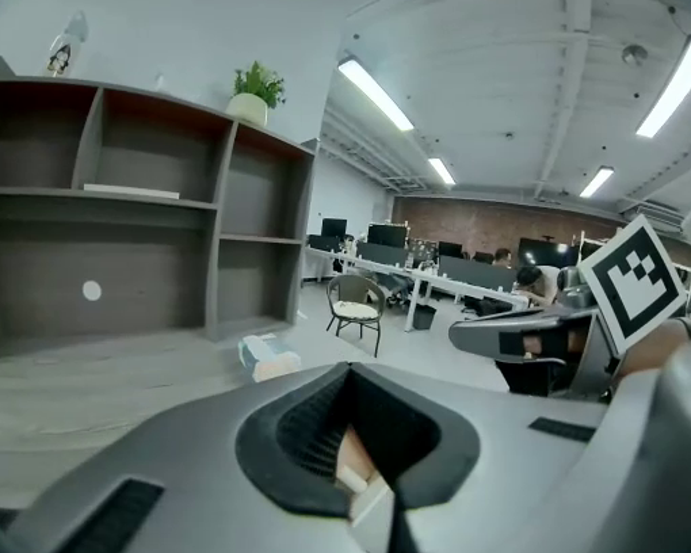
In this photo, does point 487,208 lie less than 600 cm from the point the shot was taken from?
Yes
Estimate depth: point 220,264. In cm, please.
53.9
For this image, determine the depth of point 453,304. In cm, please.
398.0
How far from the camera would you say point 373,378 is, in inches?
3.6
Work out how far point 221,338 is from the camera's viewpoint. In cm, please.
48.1
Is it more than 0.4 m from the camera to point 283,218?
Yes
